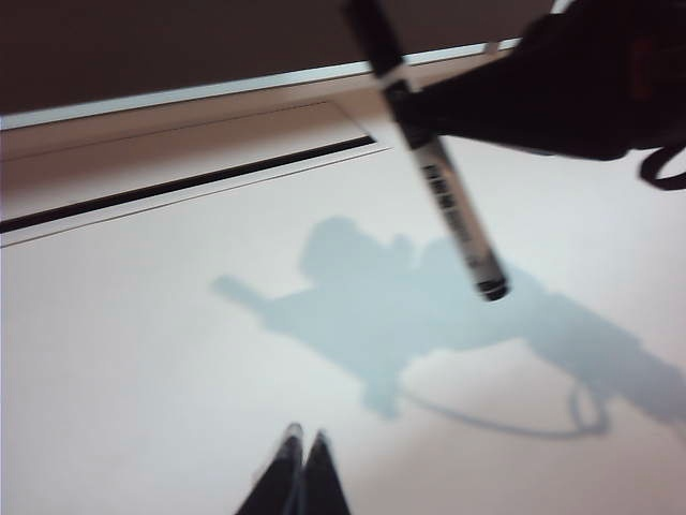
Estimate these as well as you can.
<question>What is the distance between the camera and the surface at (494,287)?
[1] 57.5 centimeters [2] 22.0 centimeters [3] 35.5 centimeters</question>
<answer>2</answer>
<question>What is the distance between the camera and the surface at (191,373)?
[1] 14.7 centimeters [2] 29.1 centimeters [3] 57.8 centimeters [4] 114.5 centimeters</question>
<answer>2</answer>
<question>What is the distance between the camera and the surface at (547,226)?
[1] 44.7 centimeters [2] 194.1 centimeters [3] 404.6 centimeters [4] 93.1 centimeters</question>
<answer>1</answer>
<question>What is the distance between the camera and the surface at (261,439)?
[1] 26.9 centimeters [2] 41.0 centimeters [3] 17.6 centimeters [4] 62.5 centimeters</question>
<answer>1</answer>
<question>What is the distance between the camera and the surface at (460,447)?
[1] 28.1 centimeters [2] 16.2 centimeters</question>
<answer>1</answer>
